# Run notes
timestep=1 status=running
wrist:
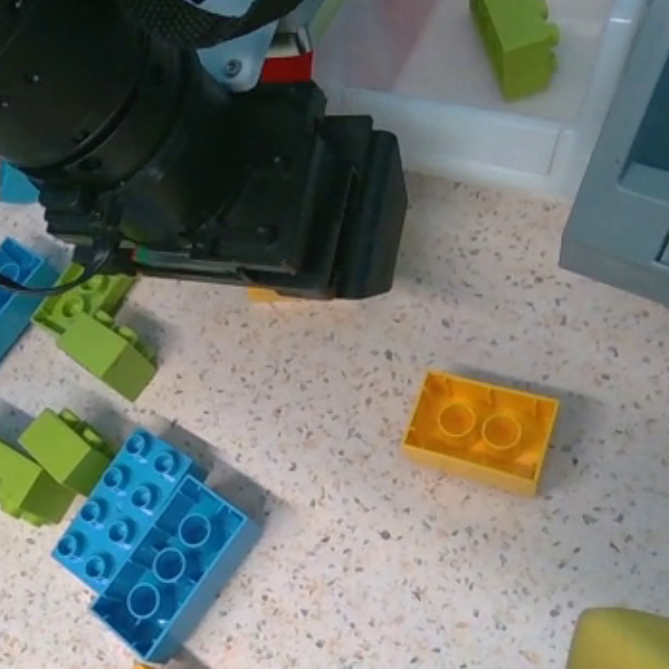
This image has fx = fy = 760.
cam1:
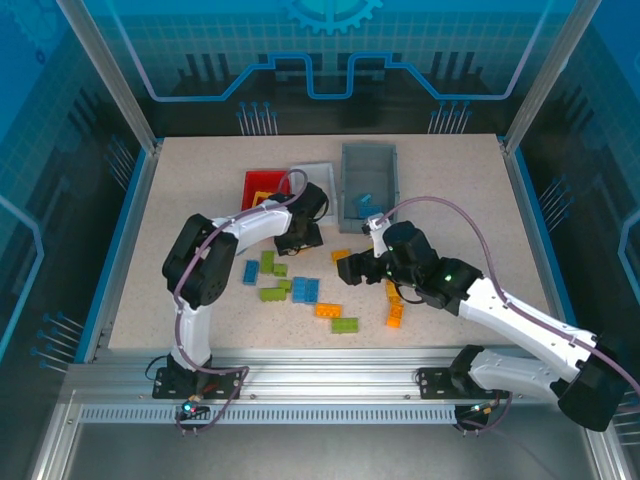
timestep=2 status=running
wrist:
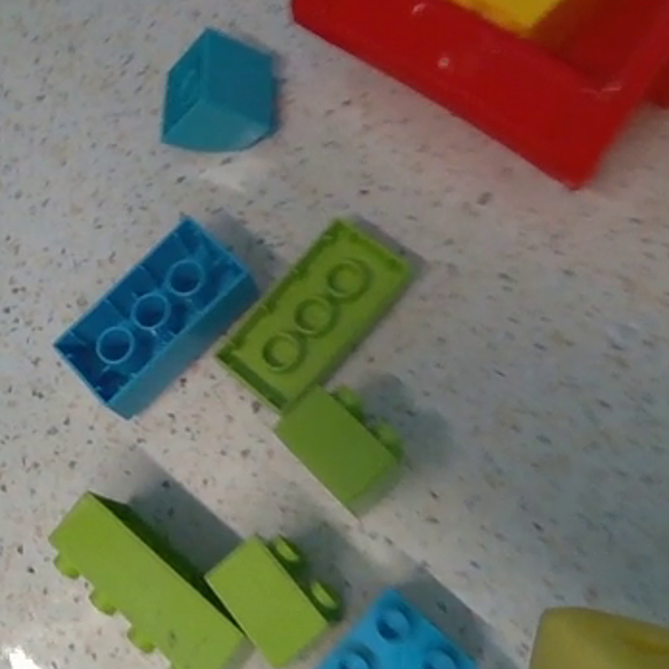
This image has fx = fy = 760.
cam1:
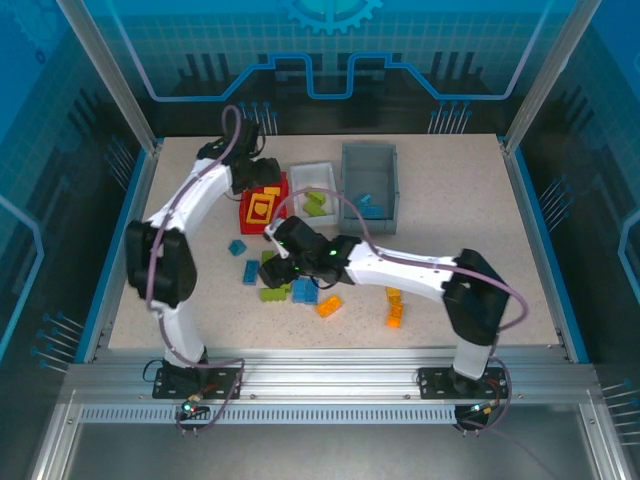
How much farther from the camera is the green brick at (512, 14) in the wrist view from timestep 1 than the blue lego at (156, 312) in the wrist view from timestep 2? 0.065m.
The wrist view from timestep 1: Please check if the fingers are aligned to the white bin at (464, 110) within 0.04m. No.
